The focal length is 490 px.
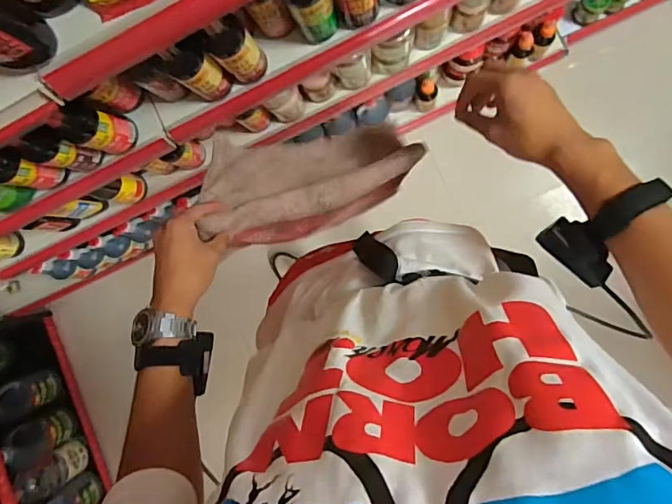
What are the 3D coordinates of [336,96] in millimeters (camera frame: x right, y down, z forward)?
(1, -360, 1113)

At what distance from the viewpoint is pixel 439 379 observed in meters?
0.32

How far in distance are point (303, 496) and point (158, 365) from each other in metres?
0.30

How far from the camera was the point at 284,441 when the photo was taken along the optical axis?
0.929ft

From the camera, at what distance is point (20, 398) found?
1.54 metres

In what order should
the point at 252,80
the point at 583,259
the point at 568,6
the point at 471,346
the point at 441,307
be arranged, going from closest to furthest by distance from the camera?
the point at 471,346 → the point at 441,307 → the point at 583,259 → the point at 252,80 → the point at 568,6

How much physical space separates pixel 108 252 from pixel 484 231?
3.599 feet

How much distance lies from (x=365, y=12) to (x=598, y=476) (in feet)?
2.29

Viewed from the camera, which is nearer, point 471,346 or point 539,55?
point 471,346

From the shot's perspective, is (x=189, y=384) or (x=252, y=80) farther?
(x=252, y=80)

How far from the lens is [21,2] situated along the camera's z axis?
0.48 metres

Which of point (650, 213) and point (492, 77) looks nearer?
point (650, 213)

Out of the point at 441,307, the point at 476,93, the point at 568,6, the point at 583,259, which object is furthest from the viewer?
the point at 568,6

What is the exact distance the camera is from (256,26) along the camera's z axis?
78.8 centimetres

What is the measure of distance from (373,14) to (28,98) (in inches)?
20.26

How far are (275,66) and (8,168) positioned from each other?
1.496 feet

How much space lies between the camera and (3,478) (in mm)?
1327

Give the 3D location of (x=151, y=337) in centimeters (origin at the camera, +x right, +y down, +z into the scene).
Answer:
(-19.1, 8.7, 50.3)

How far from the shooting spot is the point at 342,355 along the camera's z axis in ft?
1.16

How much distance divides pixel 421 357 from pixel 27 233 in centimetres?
116.6

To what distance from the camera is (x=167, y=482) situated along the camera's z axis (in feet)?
1.20

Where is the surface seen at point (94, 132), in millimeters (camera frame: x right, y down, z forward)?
(-372, -184, 725)

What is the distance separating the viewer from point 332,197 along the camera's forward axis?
67.5cm
